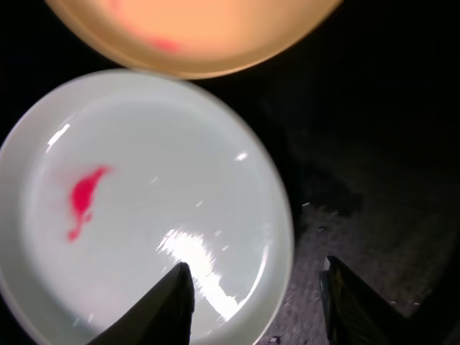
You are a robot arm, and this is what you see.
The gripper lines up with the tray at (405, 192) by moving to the right.
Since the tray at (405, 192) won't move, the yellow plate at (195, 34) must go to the right in the image to meet it.
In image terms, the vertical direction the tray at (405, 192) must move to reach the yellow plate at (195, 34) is up.
